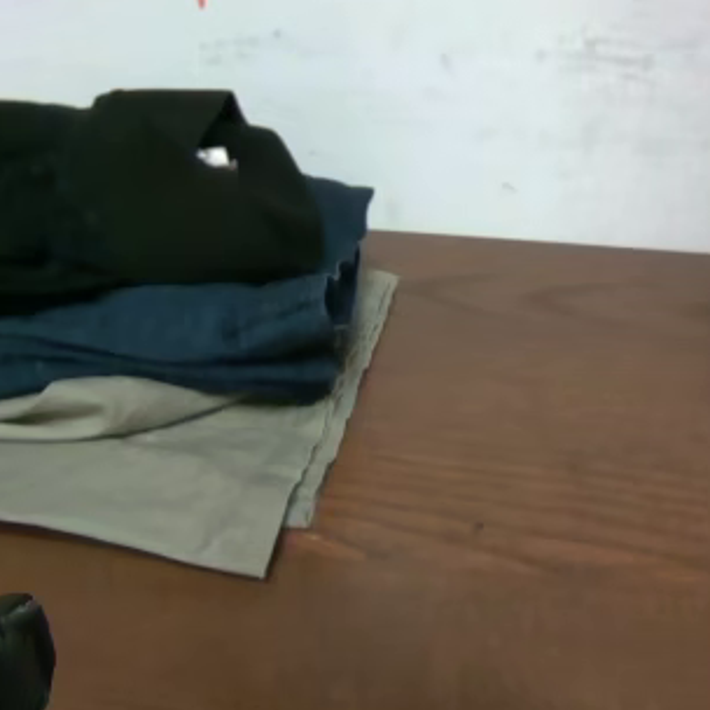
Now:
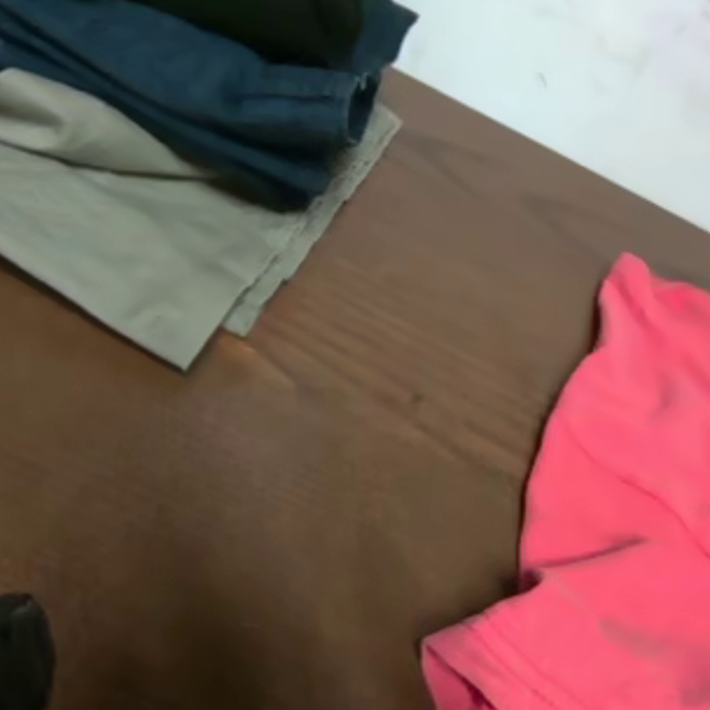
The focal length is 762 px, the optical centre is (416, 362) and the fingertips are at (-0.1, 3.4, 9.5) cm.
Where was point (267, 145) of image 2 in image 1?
[272, 358]
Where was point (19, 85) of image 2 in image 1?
[63, 391]
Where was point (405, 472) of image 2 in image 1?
[485, 600]
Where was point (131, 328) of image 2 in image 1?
[206, 557]
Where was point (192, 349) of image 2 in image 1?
[264, 555]
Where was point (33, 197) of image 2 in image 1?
[99, 477]
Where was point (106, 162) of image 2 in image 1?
[149, 423]
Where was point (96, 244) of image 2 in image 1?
[159, 496]
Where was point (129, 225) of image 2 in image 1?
[182, 469]
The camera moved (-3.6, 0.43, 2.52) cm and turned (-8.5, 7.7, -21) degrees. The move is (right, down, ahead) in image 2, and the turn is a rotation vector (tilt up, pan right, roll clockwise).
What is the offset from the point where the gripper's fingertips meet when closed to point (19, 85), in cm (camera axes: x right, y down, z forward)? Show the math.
Match in image 1: (63, 391)
Lens distortion: small
With the camera's turn undone = (63, 391) rotated by (8.5, -7.7, 21) degrees = (-40, 117)
Parallax in x = -40 - 19 = -59 px
Pixels from centre = -40 - 416 = -456 px
Depth = (focal length * move right - pixels from centre * move ahead) / parallax = (762 * (-3.6) - (-456) * 2.52) / (-59) = (-2743.2 - (-1149.12)) / (-59) = -1594.08 / (-59) = 27.0 cm
Right of the camera ≈ -14.3 cm
Down from the camera ≈ -9.9 cm
From the fingertips = (right, down, depth) - fingertips = (-14.3, -9.9, 27.0) - (-0.1, 3.4, 9.5) = (-14.2, -13.3, 17.5) cm
Would the fingertips close on that exact spot? no
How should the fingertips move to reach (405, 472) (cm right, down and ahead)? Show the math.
Match in image 1: (485, 600)
Lens distortion: small
With the camera's turn undone = (485, 600) rotated by (8.5, -7.7, 21) degrees = (317, 474)
Parallax in x = 317 - 405 = -88 px
Pixels from centre = 317 - 416 = -99 px
Depth = (focal length * move right - pixels from centre * move ahead) / parallax = (762 * (-3.6) - (-99) * 2.52) / (-88) = (-2743.2 - (-249.48)) / (-88) = -2493.72 / (-88) = 28.3 cm
Right of the camera = (x - centre x) * depth / focal length = (405 - 416) * 28.3 / 762 = -0.4 cm
Down from the camera = (y - centre y) * depth / focal length = (472 - 362) * 28.3 / 762 = 4.1 cm
From the fingertips = (right, down, depth) - fingertips = (-0.4, 4.1, 28.3) - (-0.1, 3.4, 9.5) = (-0.3, 0.7, 18.8) cm
Would the fingertips close on that exact spot? no
